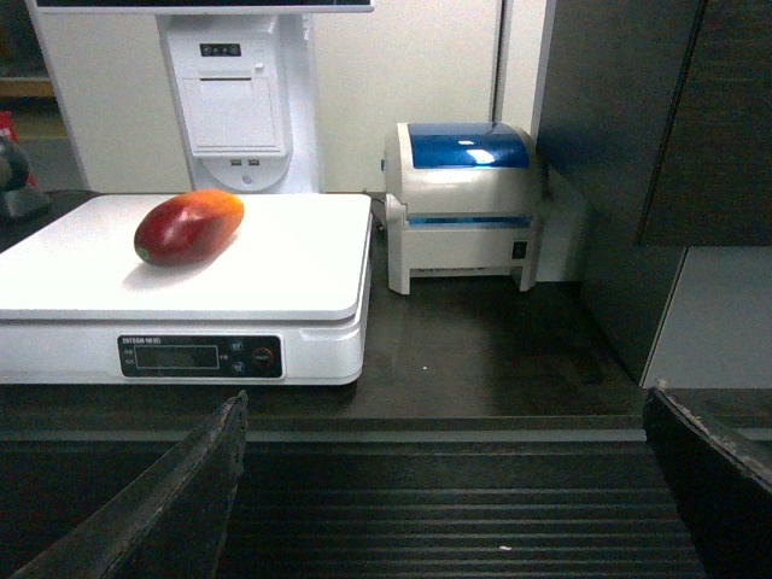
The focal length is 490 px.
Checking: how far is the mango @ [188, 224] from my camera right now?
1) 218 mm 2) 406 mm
2)
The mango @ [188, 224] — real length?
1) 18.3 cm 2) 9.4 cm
2)
